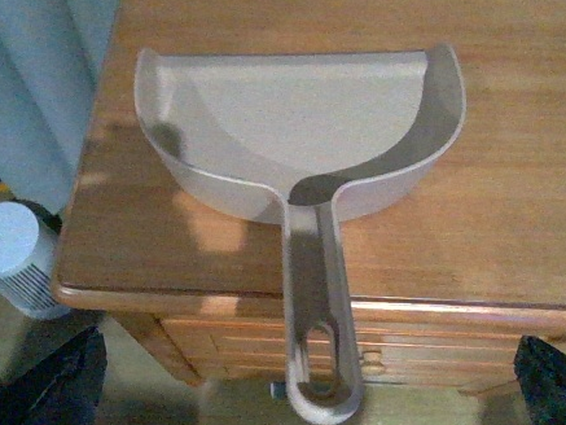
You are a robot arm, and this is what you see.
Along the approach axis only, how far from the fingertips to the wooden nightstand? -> 8.9 inches
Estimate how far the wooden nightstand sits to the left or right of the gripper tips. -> right: 7.2 inches
